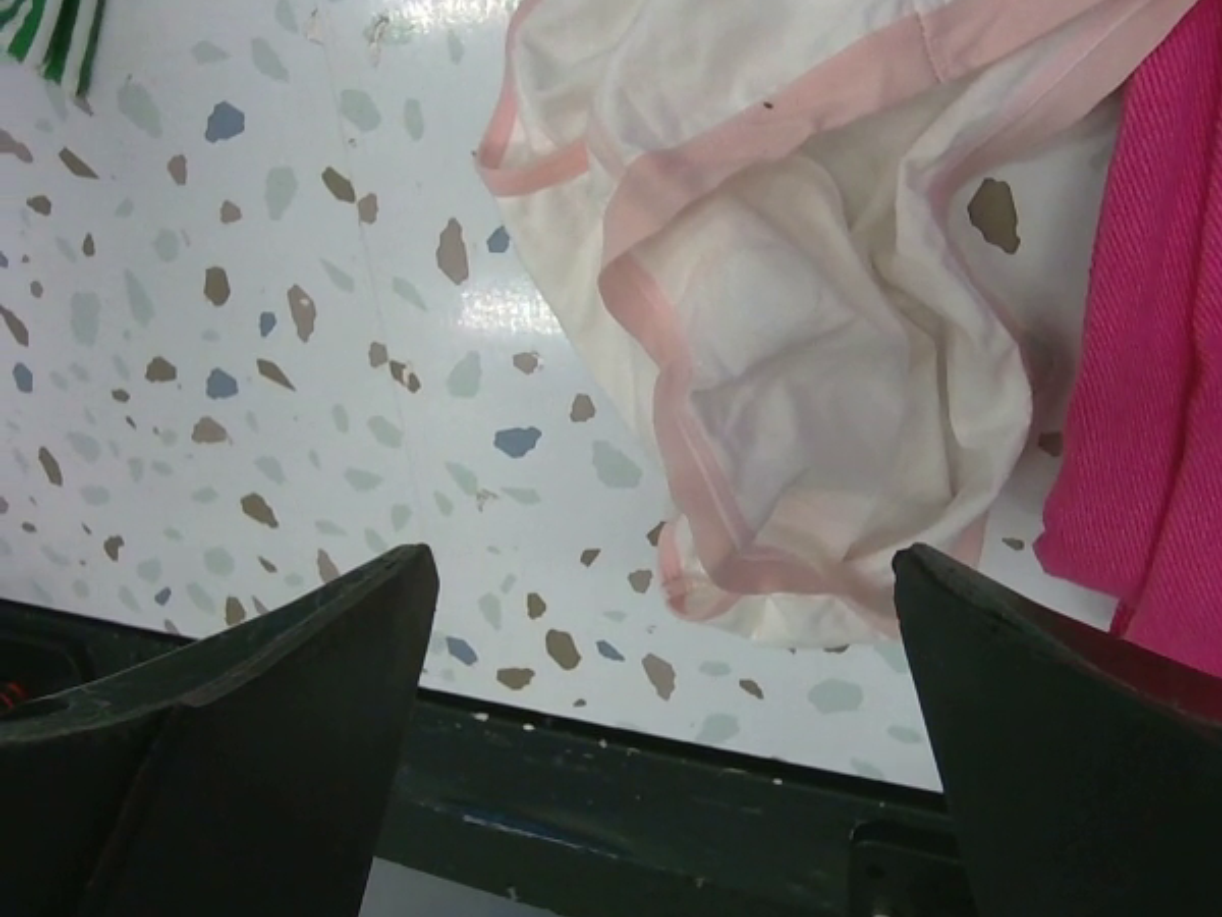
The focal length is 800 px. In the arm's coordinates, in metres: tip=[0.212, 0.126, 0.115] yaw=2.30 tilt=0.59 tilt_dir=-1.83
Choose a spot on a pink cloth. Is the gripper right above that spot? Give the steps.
Pink cloth: at (1174, 510)
Where the gripper would land: (733, 462)
Gap right in the image ≈ 0.099 m
Gap up in the image ≈ -0.005 m
Image right, in the arm's axes = (cos(yaw), sin(yaw)) = (cos(2.30), sin(2.30)) = (-0.666, 0.746)
Image up, in the arm's axes = (-sin(yaw), cos(yaw)) = (-0.746, -0.666)
Move = gap right · image right + gap up · image up = 0.099 · (-0.666, 0.746) + (-0.005) · (-0.746, -0.666) = (-0.062, 0.077) m
Goal = tip + move = (0.212, 0.126) + (-0.062, 0.077) = (0.150, 0.203) m
Distance to move = √((-0.062)² + 0.077²) = 0.099 m
Lined up (within 0.02 m)? 0.099 ≥ 0.02, so no
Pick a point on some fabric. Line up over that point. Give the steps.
Fabric: at (730, 147)
Where the gripper would land: (733, 462)
Gap right in the image ≈ -0.006 m
Gap up in the image ≈ 0.070 m
Image right, in the arm's axes = (cos(yaw), sin(yaw)) = (cos(2.30), sin(2.30)) = (-0.666, 0.746)
Image up, in the arm's axes = (-sin(yaw), cos(yaw)) = (-0.746, -0.666)
Move = gap right · image right + gap up · image up = -0.006 · (-0.666, 0.746) + 0.070 · (-0.746, -0.666) = (-0.048, -0.051) m
Goal = tip + move = (0.212, 0.126) + (-0.048, -0.051) = (0.164, 0.075) m
Distance to move = √((-0.048)² + (-0.051)²) = 0.070 m
Lined up already (within 0.02 m)? 0.070 ≥ 0.02, so no
